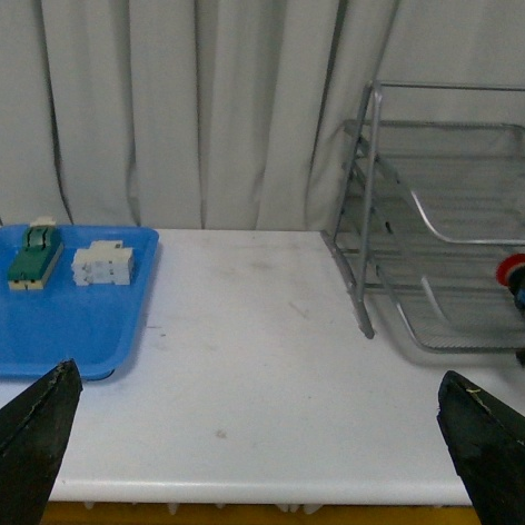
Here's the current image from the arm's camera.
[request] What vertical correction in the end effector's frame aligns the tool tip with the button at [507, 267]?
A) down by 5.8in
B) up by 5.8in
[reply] A)
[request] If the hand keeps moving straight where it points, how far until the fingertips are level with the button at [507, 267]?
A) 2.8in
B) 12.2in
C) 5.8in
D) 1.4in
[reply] B)
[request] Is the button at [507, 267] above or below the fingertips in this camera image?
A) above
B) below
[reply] A)
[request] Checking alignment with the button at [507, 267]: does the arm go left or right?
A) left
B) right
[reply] B)
